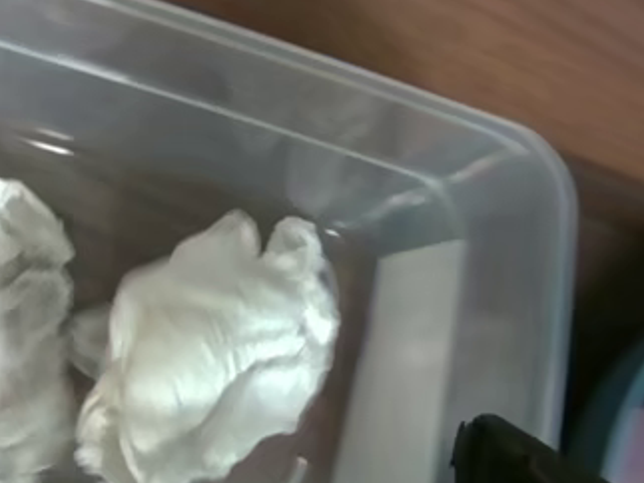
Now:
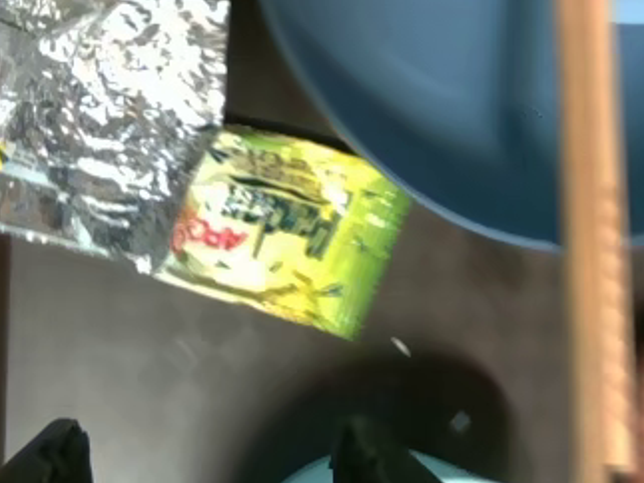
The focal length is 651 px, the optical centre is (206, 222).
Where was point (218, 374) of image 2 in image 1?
out of view
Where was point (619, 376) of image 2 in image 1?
out of view
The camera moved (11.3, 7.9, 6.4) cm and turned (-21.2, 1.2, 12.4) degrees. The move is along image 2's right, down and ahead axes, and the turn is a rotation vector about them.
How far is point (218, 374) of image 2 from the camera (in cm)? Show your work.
Same point in image 1: out of view, so can't triangulate
Depth ≈ 21.0 cm
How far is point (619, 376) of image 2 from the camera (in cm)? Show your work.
Same point in image 1: out of view, so can't triangulate
Depth ≈ 16.4 cm
